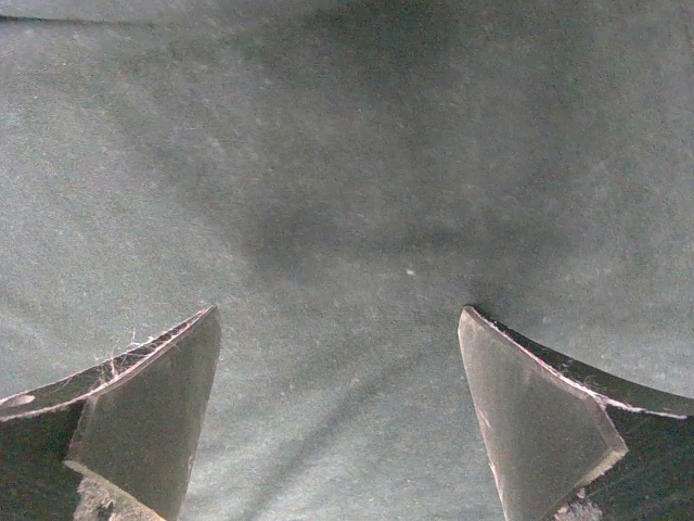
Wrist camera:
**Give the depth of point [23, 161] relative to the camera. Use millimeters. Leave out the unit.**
166

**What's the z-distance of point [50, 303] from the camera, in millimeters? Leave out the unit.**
198

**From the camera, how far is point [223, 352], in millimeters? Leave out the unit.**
187

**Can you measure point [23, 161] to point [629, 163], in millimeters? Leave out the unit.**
214

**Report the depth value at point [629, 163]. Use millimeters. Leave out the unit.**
119

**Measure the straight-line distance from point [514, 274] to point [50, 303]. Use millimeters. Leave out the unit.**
204

